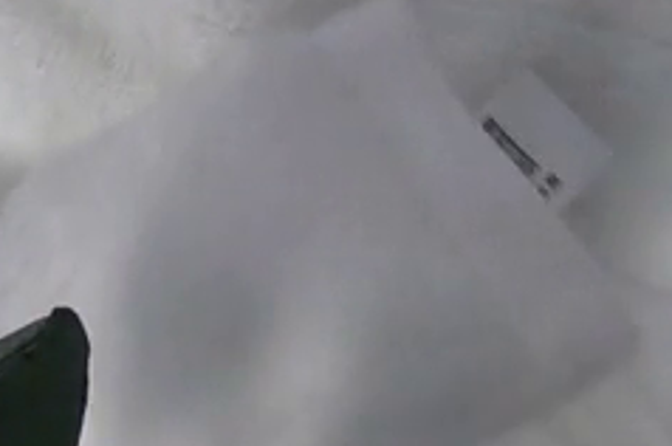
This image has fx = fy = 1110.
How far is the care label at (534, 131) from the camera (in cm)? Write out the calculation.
True size ≈ 2.8 cm
Edge pixels: (496, 93), (588, 184)
Apparent size = √((588 − 496)² + (184 − 93)²) = 129 px
Depth = focal length × true size / apparent size = 1110 × 2.8 / 129 = 24.1 cm
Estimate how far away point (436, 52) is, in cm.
23.8
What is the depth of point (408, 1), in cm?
23.5
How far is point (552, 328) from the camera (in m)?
0.228
